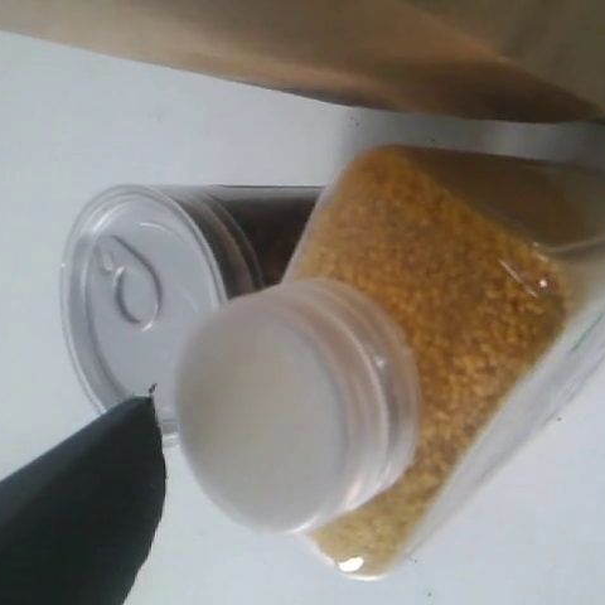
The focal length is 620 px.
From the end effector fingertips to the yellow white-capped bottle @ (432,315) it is 3 centimeters.
